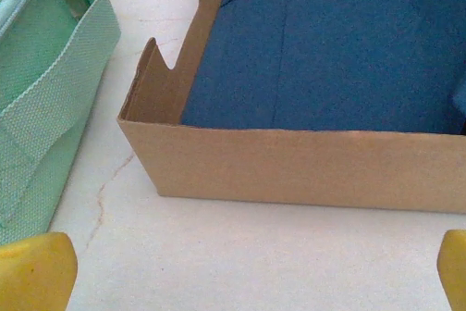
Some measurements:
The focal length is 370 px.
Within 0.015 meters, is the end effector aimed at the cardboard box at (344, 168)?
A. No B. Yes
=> A.
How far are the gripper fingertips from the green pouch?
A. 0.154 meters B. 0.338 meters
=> A.
